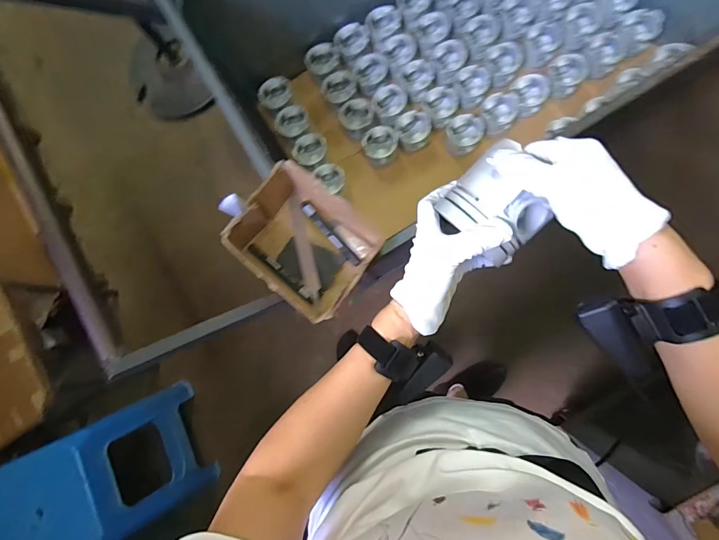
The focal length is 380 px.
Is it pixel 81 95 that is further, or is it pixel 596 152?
pixel 81 95

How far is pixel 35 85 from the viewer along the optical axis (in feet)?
4.93

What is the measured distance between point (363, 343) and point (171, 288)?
1240mm

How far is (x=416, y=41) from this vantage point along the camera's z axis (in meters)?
1.08

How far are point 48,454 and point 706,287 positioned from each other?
1222mm

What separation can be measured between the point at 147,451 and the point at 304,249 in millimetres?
1080

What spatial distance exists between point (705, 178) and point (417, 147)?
1031 millimetres

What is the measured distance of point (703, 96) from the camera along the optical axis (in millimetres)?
1215

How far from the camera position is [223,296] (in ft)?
4.87

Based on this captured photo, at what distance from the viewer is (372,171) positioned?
1.12 metres

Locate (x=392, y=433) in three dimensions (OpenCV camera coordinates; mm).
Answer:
(35, 174, 409)

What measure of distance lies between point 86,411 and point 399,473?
139.5cm

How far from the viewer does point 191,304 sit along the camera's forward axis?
142.7 centimetres

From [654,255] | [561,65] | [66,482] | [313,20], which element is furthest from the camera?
[313,20]

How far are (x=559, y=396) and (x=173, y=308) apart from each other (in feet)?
4.33

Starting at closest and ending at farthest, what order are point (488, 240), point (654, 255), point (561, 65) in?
point (654, 255) → point (488, 240) → point (561, 65)

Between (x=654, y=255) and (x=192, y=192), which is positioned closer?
(x=654, y=255)

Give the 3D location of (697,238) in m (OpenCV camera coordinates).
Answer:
(1.203, -0.111, 1.370)

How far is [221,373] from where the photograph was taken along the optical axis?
4.054 feet

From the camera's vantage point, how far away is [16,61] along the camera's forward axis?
4.832 feet

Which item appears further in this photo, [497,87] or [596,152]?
[497,87]

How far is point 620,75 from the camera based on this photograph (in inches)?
39.83

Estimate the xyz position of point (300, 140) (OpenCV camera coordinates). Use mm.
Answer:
(-168, -364, 1087)
